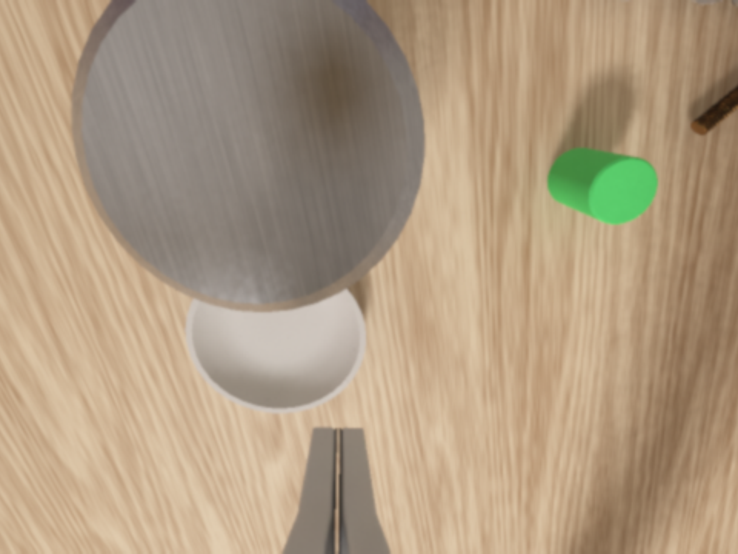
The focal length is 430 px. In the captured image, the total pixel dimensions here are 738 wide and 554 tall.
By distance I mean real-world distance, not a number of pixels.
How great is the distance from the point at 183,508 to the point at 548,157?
29.5 centimetres

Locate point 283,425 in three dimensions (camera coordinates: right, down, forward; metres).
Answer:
(-0.051, 0.088, 0.250)

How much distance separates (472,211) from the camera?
21.0 cm

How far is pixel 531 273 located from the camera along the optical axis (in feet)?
0.737

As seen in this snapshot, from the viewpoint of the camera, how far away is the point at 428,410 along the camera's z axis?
0.253 meters

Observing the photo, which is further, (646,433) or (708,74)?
(646,433)

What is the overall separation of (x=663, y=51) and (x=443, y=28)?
0.309ft

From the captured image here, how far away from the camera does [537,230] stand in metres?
0.216

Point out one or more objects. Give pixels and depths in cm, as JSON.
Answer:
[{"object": "cylinder", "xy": [603, 183], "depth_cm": 17.1}, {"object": "can", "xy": [249, 143], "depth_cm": 7.5}, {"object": "bowl", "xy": [279, 353], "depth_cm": 22.7}]

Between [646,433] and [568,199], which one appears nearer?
[568,199]

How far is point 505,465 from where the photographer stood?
0.273 meters

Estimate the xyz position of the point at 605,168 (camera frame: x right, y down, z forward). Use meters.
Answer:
(0.089, -0.041, 0.170)

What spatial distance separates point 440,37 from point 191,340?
176 millimetres

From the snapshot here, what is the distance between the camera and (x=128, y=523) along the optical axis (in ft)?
0.892

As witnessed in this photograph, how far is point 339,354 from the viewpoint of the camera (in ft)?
0.733

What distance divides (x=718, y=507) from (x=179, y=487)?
351 millimetres

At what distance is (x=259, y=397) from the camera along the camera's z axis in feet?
0.733

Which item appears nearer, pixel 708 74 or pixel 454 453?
pixel 708 74
